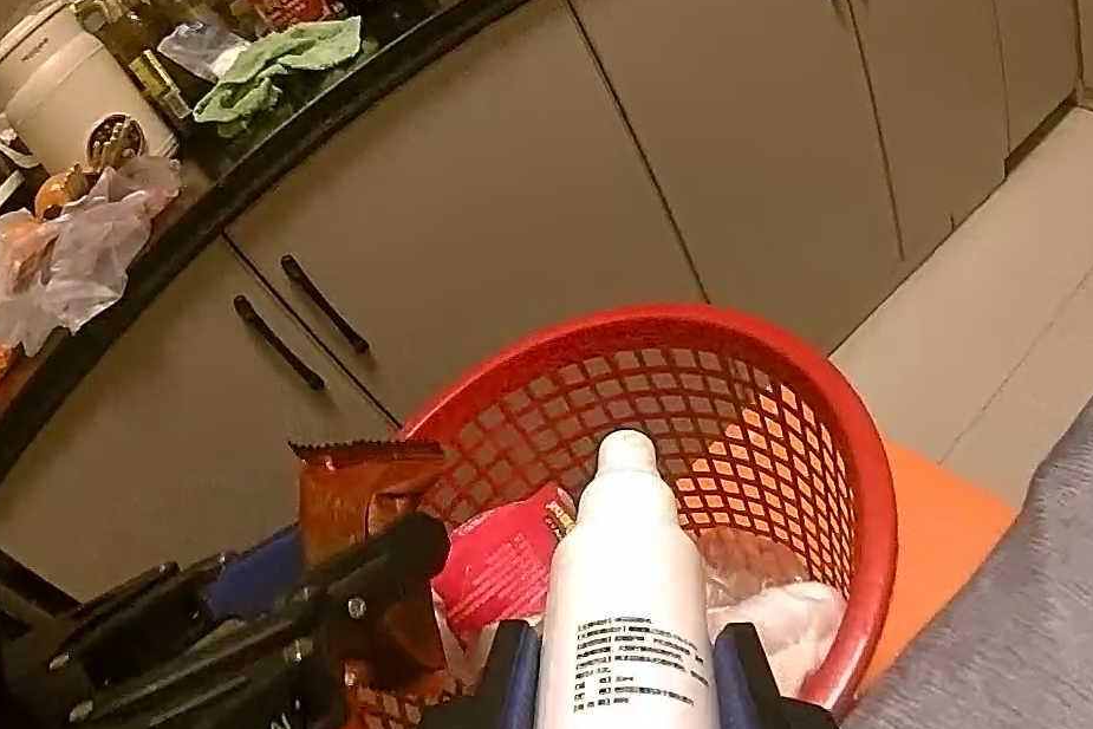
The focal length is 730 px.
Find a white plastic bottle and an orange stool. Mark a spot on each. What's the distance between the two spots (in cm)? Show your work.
White plastic bottle: at (625, 655), depth ≈ 10.7 cm
Orange stool: at (945, 524), depth ≈ 36.2 cm
Difference across the image ≈ 17.7 cm
Depth difference = 36.2 − 10.7 = 25.5 cm
Distance = √(difference across the image² + depth difference²) = √(17.7² + 25.5²) = 31.0 cm
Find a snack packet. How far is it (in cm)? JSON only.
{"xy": [360, 512], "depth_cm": 19.1}
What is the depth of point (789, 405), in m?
0.247
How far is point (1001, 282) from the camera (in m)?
1.126
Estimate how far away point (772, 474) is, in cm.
27.7
